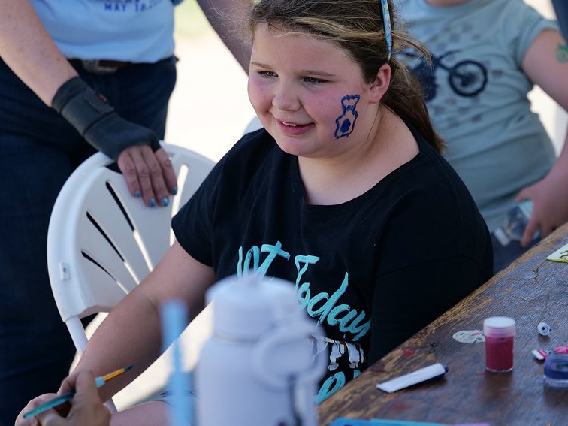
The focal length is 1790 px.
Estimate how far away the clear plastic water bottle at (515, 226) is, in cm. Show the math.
Endpoints: (532, 200), (501, 245)
Actual size ≈ 6.6 cm
Apparent size = √((532 − 501)² + (245 − 200)²) = 55 px
Distance = focal length × actual size ÷ apparent size = 1790 × 6.6 ÷ 55 = 214.8 cm
